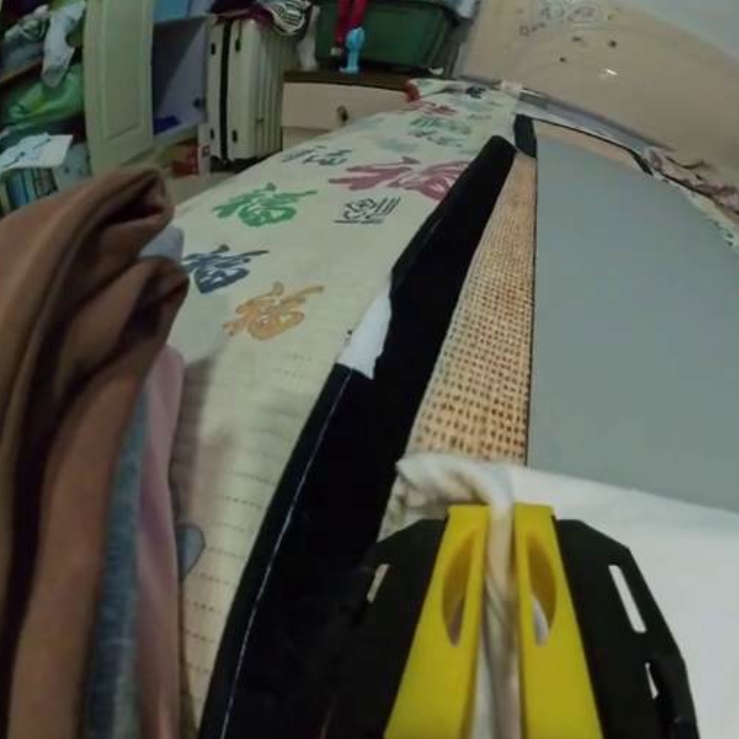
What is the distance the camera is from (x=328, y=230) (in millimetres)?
523

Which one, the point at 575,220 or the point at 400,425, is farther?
the point at 575,220

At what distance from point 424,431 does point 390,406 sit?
0.032 meters

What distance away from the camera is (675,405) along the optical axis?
1.020 ft

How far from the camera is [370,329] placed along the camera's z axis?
1.146 feet

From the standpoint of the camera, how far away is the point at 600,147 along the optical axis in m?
1.397

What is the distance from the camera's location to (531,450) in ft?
0.892

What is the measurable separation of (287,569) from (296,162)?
76.9 centimetres

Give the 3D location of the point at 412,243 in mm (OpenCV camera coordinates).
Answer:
(42, -142, 465)

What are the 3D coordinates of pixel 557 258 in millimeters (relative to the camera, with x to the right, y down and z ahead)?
(232, -157, 502)

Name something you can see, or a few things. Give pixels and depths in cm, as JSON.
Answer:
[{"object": "patterned bedsheet", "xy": [288, 266], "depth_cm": 45.7}, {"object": "grey board", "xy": [666, 338], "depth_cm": 39.3}]

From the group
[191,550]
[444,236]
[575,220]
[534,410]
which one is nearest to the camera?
[191,550]

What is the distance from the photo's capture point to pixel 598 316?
1.337 ft

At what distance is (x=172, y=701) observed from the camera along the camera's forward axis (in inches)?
6.26

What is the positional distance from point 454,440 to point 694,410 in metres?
0.248

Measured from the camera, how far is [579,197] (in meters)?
0.753

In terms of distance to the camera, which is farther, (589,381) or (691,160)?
(691,160)

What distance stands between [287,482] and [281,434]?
0.040m
